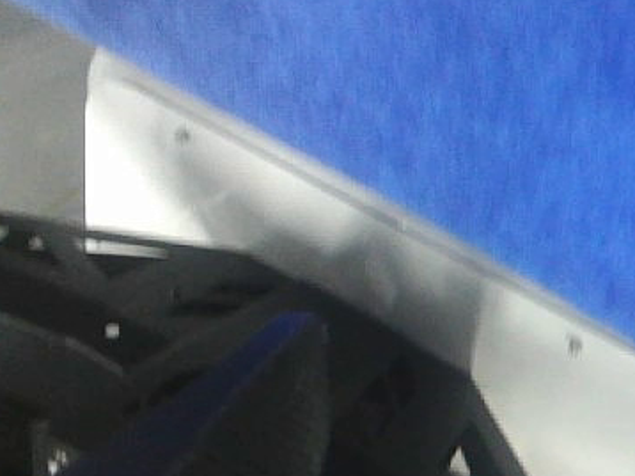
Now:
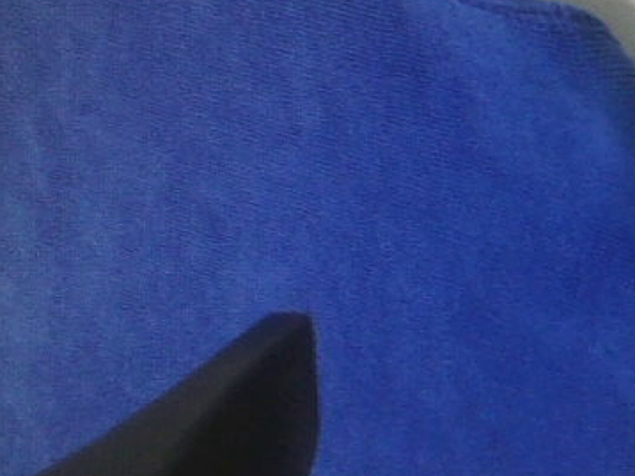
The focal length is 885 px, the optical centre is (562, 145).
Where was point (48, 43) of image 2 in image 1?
out of view
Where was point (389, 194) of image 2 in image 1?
out of view
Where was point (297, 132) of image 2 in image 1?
out of view
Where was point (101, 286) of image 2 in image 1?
out of view
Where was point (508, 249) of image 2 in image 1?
out of view
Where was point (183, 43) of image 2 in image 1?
out of view
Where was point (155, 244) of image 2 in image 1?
out of view
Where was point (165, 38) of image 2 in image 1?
out of view
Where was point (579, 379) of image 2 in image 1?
out of view
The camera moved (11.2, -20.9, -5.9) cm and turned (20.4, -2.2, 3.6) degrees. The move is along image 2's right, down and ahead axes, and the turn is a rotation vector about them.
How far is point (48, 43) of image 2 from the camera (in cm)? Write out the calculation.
In image 1: out of view, so can't triangulate
Depth by eye ≈ 25.1 cm
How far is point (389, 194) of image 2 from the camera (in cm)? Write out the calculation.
In image 1: out of view, so can't triangulate
Depth by eye ≈ 21.9 cm
